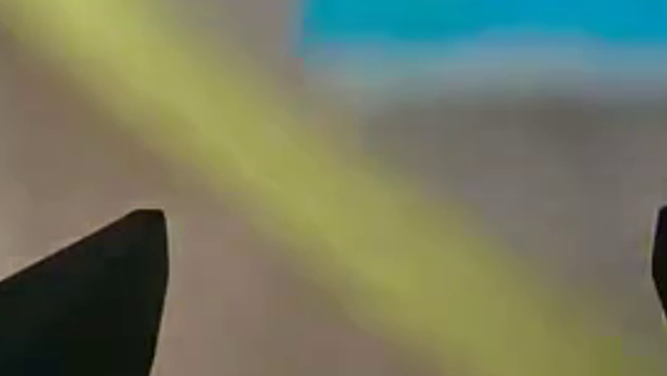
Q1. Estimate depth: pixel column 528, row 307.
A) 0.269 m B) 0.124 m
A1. B

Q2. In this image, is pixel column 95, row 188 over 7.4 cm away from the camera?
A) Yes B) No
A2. A

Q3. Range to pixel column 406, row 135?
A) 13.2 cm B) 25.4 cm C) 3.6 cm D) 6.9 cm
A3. A

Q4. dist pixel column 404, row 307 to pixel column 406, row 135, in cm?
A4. 2.7 cm.

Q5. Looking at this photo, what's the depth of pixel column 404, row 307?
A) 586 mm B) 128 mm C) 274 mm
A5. B

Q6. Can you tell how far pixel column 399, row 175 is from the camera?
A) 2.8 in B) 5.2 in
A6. B

